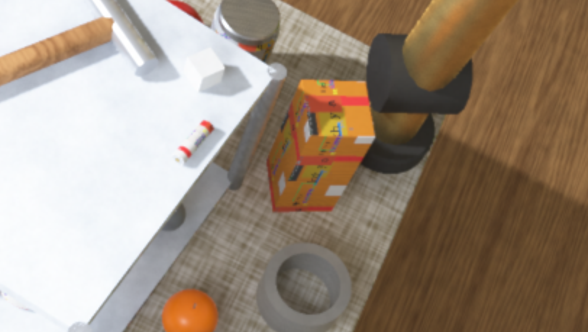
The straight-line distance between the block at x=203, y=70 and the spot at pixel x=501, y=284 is 3.9 feet.
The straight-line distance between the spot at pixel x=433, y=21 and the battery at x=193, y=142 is 1.0 feet.
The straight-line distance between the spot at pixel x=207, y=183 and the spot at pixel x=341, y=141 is 0.7 feet.
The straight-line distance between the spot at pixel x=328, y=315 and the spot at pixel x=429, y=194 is 3.1 feet.
